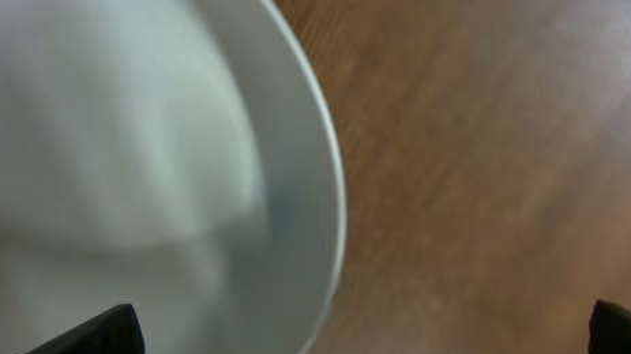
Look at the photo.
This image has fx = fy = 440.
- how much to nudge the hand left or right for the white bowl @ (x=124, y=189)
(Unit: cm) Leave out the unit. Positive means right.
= -9.9
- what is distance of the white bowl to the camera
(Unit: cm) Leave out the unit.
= 18.8
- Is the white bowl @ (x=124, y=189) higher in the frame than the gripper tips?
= yes
